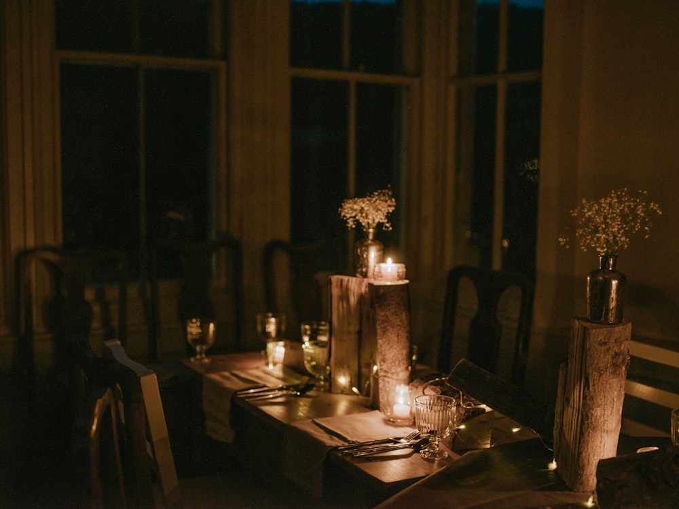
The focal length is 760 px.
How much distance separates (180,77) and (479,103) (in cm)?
160

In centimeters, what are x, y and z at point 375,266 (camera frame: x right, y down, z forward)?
(11, 4, 233)

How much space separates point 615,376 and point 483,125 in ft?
8.75

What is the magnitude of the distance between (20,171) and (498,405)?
98.9 inches

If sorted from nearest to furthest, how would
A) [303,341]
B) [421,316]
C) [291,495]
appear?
[291,495]
[303,341]
[421,316]

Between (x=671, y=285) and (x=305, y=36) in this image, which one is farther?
(x=305, y=36)

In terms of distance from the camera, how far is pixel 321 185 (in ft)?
13.9

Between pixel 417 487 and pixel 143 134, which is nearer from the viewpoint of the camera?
pixel 417 487

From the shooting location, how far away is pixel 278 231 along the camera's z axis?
13.1 ft

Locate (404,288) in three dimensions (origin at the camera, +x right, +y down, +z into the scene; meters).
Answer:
(0.19, 0.10, 2.26)

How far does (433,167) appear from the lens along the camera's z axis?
14.4 ft

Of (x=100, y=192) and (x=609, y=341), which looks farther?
(x=100, y=192)

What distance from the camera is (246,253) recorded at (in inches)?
154

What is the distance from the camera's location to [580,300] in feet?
11.3

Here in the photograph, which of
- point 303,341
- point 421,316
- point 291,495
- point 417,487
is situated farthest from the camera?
point 421,316

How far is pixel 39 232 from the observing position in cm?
349

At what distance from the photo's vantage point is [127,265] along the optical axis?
141 inches

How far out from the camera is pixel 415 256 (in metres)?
4.41

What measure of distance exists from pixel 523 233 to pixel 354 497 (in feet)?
7.73

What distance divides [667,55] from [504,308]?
4.79 feet

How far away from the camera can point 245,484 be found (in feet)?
7.77

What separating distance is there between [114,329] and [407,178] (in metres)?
1.84

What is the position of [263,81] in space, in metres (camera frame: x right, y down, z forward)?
(-0.39, -0.90, 3.92)
